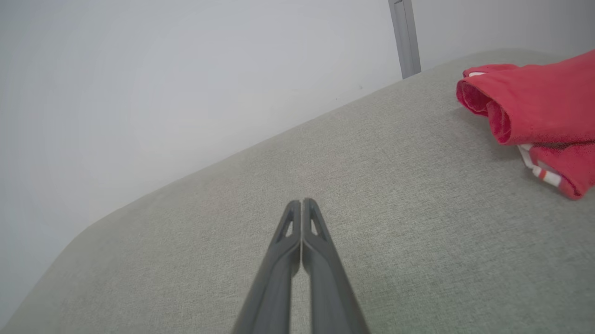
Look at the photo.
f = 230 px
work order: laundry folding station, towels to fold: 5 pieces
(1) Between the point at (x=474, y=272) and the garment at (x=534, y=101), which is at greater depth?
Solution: garment at (x=534, y=101)
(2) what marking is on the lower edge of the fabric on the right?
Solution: it has a white stripe or band along the edge.
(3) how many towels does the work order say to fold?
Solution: it says to fold 5 pieces.
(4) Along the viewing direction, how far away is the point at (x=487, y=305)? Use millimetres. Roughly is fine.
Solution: 132
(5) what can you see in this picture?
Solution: there's a bundled cloth on a flat surface, a pale wall behind it, a grey strip against the wall and the gripper's two fingers.
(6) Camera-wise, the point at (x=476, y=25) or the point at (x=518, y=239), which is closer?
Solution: point at (x=518, y=239)
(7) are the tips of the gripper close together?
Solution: yes, the two tips are almost touching.
